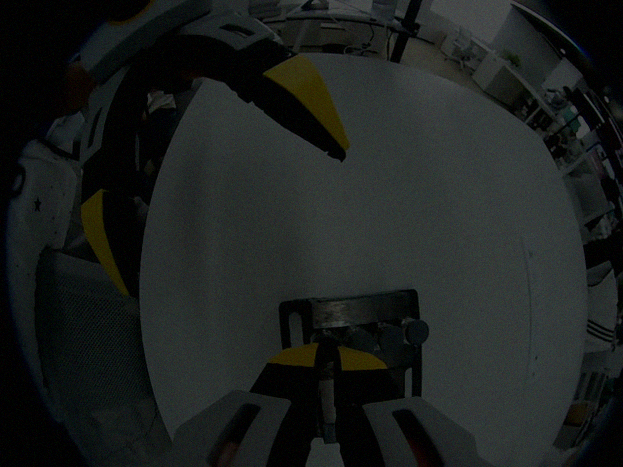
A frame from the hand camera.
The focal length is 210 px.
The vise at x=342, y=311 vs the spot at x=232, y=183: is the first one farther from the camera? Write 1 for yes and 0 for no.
0
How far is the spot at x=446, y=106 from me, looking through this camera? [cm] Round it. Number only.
30
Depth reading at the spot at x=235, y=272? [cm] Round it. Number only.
19
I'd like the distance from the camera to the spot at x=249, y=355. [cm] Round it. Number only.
17
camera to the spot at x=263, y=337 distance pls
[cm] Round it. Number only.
18
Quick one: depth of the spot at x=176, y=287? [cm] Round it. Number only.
18
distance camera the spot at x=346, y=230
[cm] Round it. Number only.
21
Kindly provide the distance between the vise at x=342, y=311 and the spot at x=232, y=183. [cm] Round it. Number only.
18
